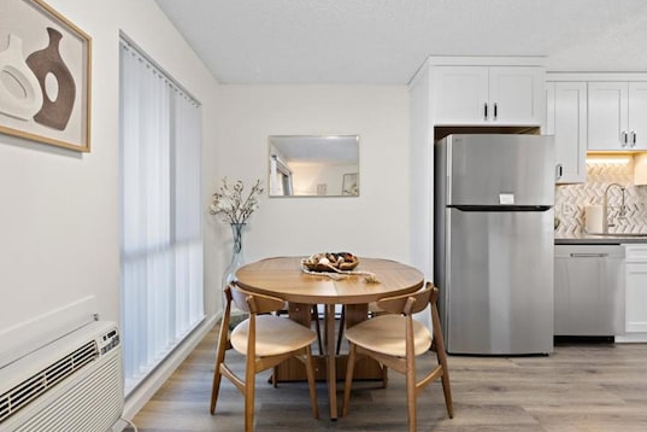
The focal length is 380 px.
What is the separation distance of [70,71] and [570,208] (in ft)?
13.8

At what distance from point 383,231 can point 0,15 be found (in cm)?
333

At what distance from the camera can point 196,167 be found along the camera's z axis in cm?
330

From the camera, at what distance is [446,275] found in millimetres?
3069

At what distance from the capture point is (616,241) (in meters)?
3.21

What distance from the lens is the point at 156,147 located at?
2.47 meters

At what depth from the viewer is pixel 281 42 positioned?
9.67 ft

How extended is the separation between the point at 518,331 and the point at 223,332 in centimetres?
232

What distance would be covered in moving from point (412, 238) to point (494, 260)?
3.27 feet

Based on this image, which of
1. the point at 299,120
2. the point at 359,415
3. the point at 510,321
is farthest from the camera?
the point at 299,120

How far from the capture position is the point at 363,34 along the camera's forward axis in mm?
2804

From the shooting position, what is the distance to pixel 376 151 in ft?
13.0

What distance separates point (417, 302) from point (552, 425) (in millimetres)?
1101

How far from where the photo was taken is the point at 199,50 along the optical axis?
3076 millimetres

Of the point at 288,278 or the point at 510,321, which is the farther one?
the point at 510,321

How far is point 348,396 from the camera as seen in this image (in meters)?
2.10

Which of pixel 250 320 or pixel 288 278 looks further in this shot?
pixel 288 278

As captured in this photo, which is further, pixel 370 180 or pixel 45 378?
pixel 370 180

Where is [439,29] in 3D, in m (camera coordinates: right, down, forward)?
(0.83, -1.33, 2.74)

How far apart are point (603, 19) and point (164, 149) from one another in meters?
3.12

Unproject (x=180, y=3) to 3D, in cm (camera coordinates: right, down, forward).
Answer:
(-90, -133, 238)

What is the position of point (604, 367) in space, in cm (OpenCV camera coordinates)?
(208, 112, 281)

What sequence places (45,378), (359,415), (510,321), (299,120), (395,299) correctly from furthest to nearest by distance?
(299,120) → (510,321) → (359,415) → (395,299) → (45,378)
